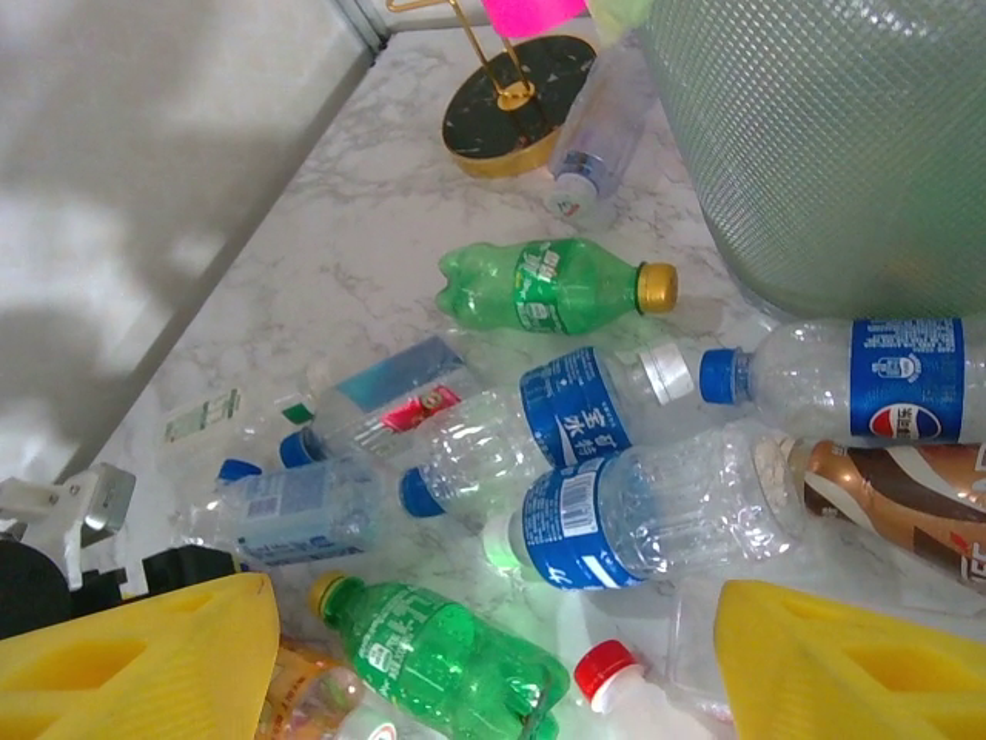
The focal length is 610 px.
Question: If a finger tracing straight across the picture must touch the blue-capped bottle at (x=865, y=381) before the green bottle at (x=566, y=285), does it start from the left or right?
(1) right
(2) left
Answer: 1

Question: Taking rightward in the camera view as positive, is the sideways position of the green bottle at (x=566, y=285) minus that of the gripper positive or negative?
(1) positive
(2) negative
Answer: 1

